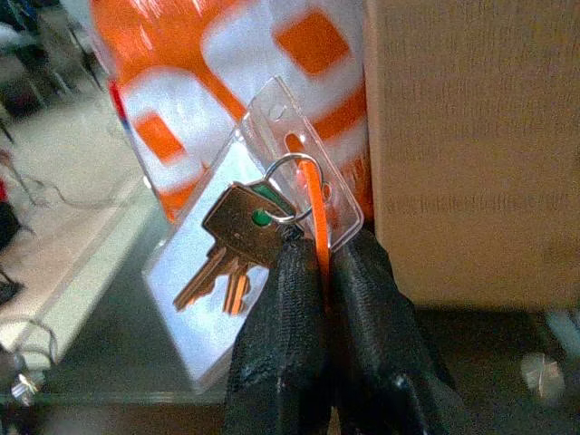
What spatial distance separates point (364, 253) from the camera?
0.079 metres

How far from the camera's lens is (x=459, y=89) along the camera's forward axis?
0.867 feet

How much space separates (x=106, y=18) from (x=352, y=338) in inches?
17.10

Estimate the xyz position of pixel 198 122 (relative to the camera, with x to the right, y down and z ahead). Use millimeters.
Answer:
(-104, -105, 422)

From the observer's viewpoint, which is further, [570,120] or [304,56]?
[304,56]

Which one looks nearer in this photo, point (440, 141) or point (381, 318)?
point (381, 318)

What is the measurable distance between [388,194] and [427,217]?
46 mm

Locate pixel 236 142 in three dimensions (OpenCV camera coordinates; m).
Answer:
(-0.018, -0.024, 0.122)

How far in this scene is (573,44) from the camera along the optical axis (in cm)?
24.1

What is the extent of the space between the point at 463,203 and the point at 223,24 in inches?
11.25

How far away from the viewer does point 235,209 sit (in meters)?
0.111

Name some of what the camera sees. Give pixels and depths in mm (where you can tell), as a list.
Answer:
- clear plastic tag holder [201,326]
- keys [237,243]: 113 mm

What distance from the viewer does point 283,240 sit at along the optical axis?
10.6 centimetres

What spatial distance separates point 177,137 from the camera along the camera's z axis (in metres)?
0.436

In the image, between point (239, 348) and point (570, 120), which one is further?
point (570, 120)

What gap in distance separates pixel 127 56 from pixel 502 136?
0.376 meters

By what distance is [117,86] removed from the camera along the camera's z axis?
16.58 inches

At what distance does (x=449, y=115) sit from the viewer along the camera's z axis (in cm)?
27.7
